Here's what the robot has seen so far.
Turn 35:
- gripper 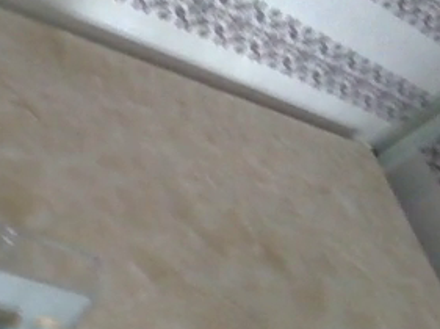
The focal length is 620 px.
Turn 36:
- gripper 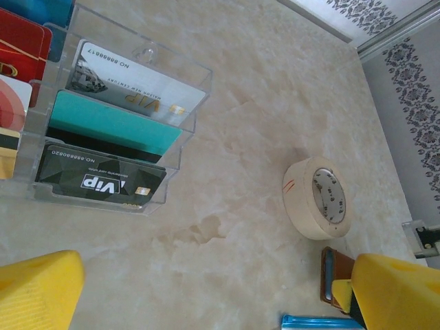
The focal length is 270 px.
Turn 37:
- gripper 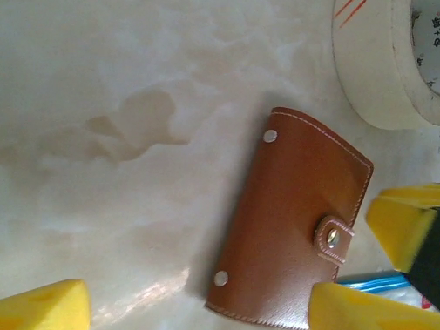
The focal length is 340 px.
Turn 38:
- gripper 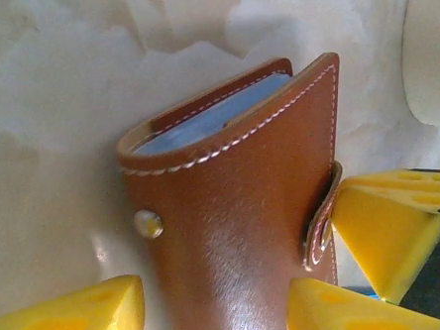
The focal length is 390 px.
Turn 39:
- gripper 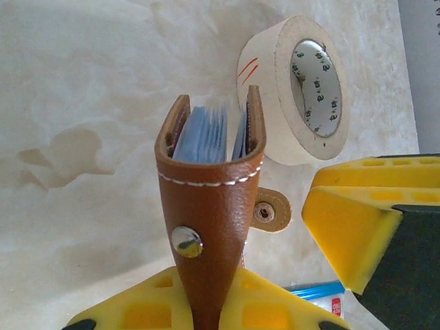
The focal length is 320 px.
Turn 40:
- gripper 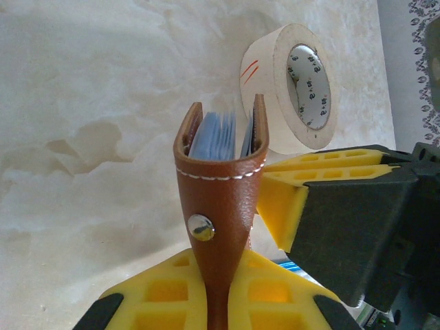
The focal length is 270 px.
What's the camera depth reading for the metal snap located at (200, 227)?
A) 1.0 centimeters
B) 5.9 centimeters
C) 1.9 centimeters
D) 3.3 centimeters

B

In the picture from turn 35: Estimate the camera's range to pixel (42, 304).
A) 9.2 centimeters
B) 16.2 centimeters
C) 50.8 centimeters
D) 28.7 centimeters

D

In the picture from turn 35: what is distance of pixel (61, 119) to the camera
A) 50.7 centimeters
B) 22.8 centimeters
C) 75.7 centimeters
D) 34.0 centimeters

A

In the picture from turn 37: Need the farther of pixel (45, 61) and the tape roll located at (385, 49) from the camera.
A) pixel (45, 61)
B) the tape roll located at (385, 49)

B

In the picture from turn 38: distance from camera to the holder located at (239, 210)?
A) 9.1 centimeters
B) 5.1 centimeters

A

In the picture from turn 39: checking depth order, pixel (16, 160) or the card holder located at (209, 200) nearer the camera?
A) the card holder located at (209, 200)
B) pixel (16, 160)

A

